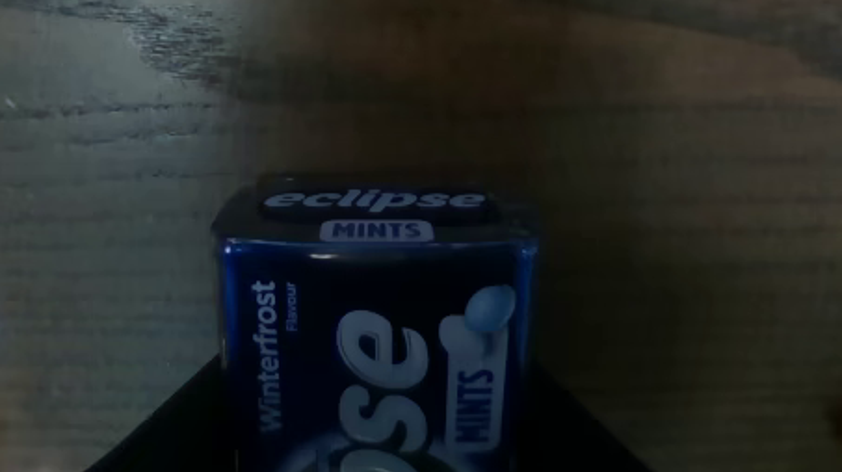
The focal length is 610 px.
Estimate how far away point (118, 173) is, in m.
0.091
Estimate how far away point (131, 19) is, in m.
0.085
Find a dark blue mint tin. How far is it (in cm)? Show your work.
Pixel: (376, 272)
Edges: (223, 336), (526, 336)
Apparent size = 526 - 223 = 303 px
True size ≈ 3.5 cm
Distance from the camera = focal length * true size / apparent size = 610 * 3.5 / 303 = 7.0 cm
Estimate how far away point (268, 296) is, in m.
0.068
